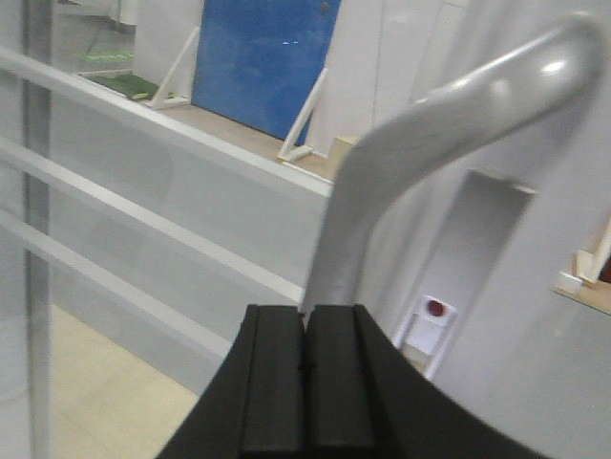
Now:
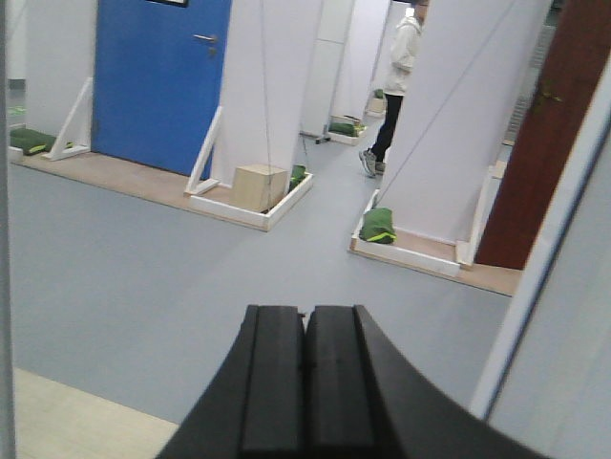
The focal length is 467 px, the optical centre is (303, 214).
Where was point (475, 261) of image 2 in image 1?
[598, 279]
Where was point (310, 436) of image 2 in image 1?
on the gripper
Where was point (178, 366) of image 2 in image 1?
hidden
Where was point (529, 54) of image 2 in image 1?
out of view
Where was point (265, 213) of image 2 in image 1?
hidden
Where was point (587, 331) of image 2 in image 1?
out of view
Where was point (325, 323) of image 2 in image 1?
on the gripper
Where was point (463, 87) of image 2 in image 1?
out of view
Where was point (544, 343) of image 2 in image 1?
out of view
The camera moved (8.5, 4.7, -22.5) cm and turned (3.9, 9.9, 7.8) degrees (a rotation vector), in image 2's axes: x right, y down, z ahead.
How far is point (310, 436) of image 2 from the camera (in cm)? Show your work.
In image 1: it moves with the camera, so can't triangulate
Depth ≈ 7.6 cm
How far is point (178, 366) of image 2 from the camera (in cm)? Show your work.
In image 1: hidden, so can't triangulate
Depth ≈ 162.0 cm
